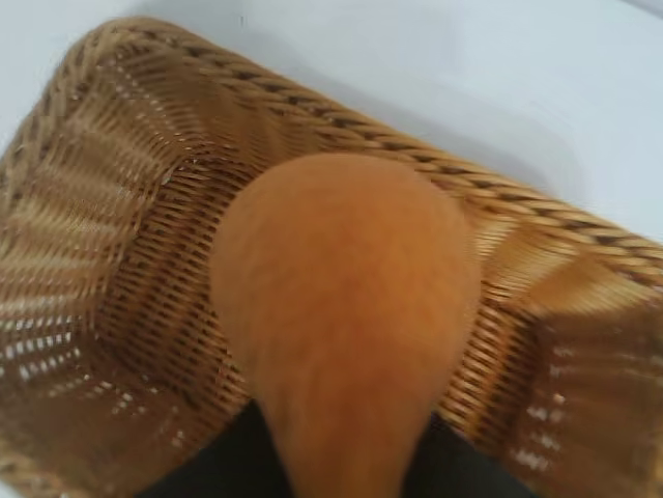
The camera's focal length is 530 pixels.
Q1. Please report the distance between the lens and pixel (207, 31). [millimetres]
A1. Estimated at 205mm.

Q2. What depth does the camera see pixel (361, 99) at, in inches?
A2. It's about 8in away.

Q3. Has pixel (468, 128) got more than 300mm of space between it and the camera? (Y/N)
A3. N.

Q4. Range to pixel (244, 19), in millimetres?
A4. That's 204mm.

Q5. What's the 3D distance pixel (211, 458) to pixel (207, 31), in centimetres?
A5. Looks like 17cm.

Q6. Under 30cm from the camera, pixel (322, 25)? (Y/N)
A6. Y.

